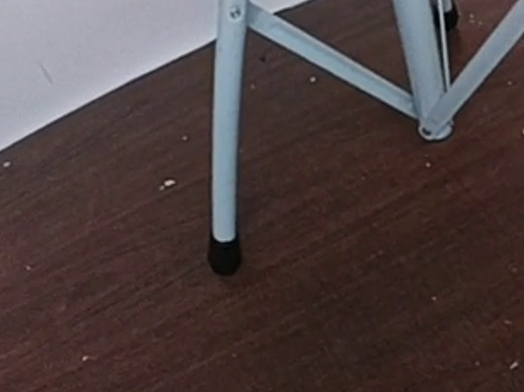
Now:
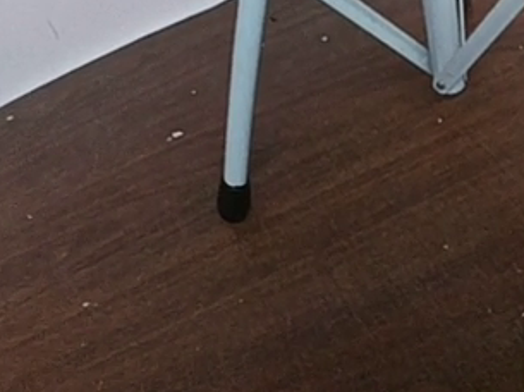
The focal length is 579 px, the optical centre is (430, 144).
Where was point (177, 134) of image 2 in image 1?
[170, 183]
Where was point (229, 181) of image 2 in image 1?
[218, 237]
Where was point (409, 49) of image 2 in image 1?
[392, 95]
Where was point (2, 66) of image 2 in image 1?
out of view
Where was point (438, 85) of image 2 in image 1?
[424, 130]
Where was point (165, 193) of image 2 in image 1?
[159, 244]
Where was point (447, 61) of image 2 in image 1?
[431, 107]
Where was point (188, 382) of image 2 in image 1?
out of view
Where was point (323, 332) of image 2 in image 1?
[314, 387]
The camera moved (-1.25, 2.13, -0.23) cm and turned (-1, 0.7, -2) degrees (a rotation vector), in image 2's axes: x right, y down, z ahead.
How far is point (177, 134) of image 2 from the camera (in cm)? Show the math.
Match in image 1: (170, 183)
Lens distortion: too large to triangulate
Estimated depth ~ 38.7 cm
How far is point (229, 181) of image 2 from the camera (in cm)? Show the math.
Match in image 1: (218, 237)
Lens distortion: too large to triangulate
Estimated depth ~ 30.4 cm
